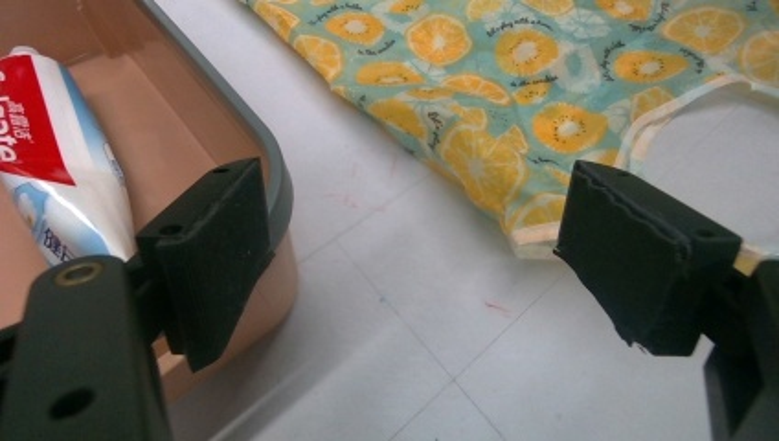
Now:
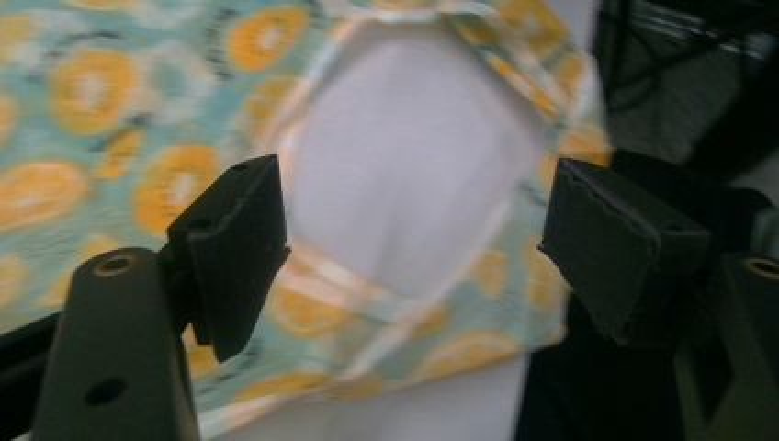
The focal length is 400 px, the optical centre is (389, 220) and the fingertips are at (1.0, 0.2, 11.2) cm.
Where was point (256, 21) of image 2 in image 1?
[640, 55]
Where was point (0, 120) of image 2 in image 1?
[465, 47]
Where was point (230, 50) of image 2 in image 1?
[615, 65]
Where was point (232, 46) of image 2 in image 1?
[617, 63]
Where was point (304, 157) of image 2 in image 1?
[654, 146]
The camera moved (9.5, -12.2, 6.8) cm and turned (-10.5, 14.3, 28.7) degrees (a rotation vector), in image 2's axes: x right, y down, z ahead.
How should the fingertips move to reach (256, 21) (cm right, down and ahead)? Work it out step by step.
Same point in image 1: (640, 55)
Lens distortion: small
With the camera's turn undone = (640, 55) rotated by (10.5, -14.3, -28.7) degrees = (416, -99)
Shift in x = 416 - 256 = 160 px
Pixels from centre = 416 - 389 = 27 px
Depth = (focal length * move right - pixels from centre * move ahead) / shift = (400 * 9.5 - 27 * 6.8) / 160 = (3800 - 183.6) / 160 = 3616.4 / 160 = 22.6 cm
Right of the camera: about -7.6 cm
Down from the camera: about -11.4 cm
Offset = (right, down, depth) - fingertips = (-7.6, -11.4, 22.6) - (1.0, 0.2, 11.2) = (-8.6, -11.6, 11.4) cm
Between the fingers? no
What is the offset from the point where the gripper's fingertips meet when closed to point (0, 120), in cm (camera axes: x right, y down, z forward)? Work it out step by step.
Same point in image 1: (465, 47)
Lens distortion: small
With the camera's turn undone = (465, 47) rotated by (10.5, -14.3, -28.7) degrees = (248, -41)
Shift in x = 248 - 0 = 248 px
Pixels from centre = 248 - 389 = -141 px
Depth = (focal length * move right - pixels from centre * move ahead) / shift = (400 * 9.5 - (-141) * 6.8) / 248 = (3800 - (-958.8)) / 248 = 4758.8 / 248 = 19.2 cm
Right of the camera: about -18.8 cm
Down from the camera: about -4.9 cm
Offset = (right, down, depth) - fingertips = (-18.8, -4.9, 19.2) - (1.0, 0.2, 11.2) = (-19.8, -5.1, 8.0) cm
Between the fingers? no
